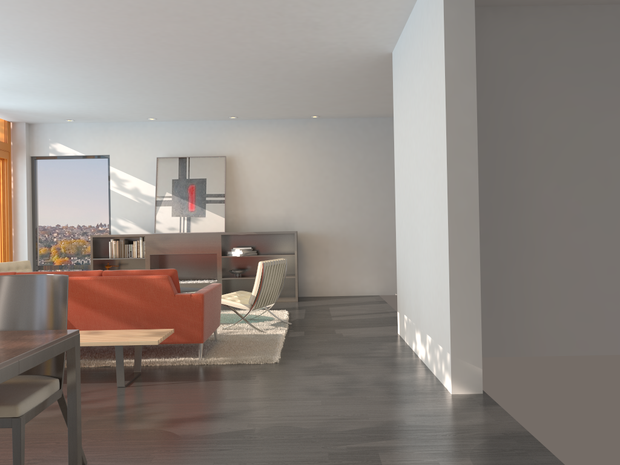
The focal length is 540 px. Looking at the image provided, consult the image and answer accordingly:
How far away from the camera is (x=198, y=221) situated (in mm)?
9150

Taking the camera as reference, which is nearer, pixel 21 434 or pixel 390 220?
pixel 21 434

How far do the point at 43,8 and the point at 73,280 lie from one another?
2384 mm

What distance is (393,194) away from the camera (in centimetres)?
951

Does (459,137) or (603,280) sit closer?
(459,137)

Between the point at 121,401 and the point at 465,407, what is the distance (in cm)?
235

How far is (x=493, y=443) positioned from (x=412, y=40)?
3.51 m

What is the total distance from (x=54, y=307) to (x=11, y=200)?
25.3ft

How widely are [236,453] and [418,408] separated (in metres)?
1.27

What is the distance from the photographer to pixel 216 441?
3.00 meters

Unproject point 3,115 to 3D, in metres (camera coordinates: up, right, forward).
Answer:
(1.84, -5.00, 8.77)

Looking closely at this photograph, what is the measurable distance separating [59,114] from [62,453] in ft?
23.8

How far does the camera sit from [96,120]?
9278 millimetres

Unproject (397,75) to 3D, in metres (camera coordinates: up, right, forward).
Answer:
(1.62, 0.93, 5.72)

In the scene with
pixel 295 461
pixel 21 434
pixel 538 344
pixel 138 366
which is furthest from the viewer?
pixel 538 344

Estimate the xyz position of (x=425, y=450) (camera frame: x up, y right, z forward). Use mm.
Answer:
(-1169, 608, 2814)

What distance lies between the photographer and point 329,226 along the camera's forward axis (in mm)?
9502

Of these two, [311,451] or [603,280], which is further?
[603,280]

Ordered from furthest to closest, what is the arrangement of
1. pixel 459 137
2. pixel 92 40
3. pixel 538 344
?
pixel 92 40 → pixel 538 344 → pixel 459 137

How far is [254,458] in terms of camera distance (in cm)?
276

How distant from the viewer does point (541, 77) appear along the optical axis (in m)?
4.82

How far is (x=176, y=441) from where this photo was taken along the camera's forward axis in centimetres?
300

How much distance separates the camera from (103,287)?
4.64 m
